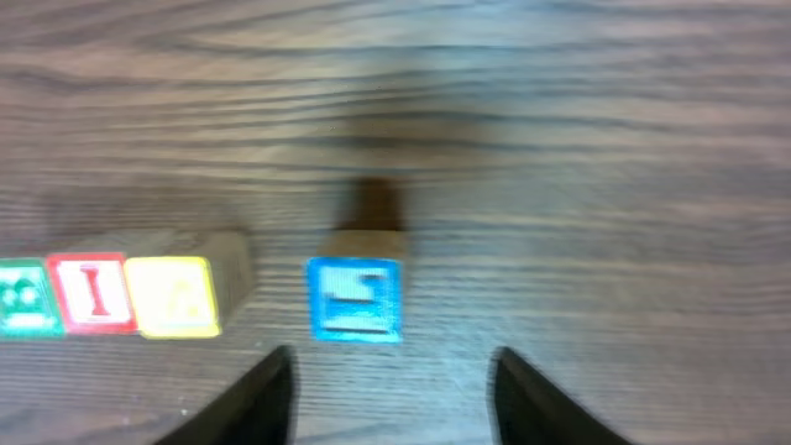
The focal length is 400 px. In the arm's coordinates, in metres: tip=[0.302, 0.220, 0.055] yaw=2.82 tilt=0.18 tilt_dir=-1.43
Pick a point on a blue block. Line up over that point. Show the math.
Blue block: at (352, 283)
Where the gripper would land: (400, 303)
Gap right in the picture ~ -0.015 m
Gap up in the picture ~ 0.005 m
Picture right, in the arm's axes = (cos(yaw), sin(yaw)) = (cos(2.82), sin(2.82)) = (-0.949, 0.316)
Picture up, in the arm's axes = (-sin(yaw), cos(yaw)) = (-0.316, -0.949)
Move = gap right * picture right + gap up * picture up = -0.015 * (-0.949, 0.316) + 0.005 * (-0.316, -0.949) = (0.013, -0.009) m
Goal = tip + move = (0.302, 0.220) + (0.013, -0.009) = (0.315, 0.211) m
Length of the move = sqrt(0.013**2 + (-0.009)**2) = 0.016 m
Already lined up (within 0.02 m)? 0.016 < 0.02, so yes
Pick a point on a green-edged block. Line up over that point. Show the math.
Green-edged block: at (29, 304)
Where the gripper would land: (400, 303)
Gap right in the picture ~ -0.134 m
Gap up in the picture ~ -0.010 m
Picture right, in the arm's axes = (cos(yaw), sin(yaw)) = (cos(2.82), sin(2.82)) = (-0.949, 0.316)
Picture up, in the arm's axes = (-sin(yaw), cos(yaw)) = (-0.316, -0.949)
Move = gap right * picture right + gap up * picture up = -0.134 * (-0.949, 0.316) + (-0.010) * (-0.316, -0.949) = (0.130, -0.033) m
Goal = tip + move = (0.302, 0.220) + (0.130, -0.033) = (0.432, 0.187) m
Length of the move = sqrt(0.130**2 + (-0.033)**2) = 0.134 m
Already lined up (within 0.02 m)? 0.134 >= 0.02, so no
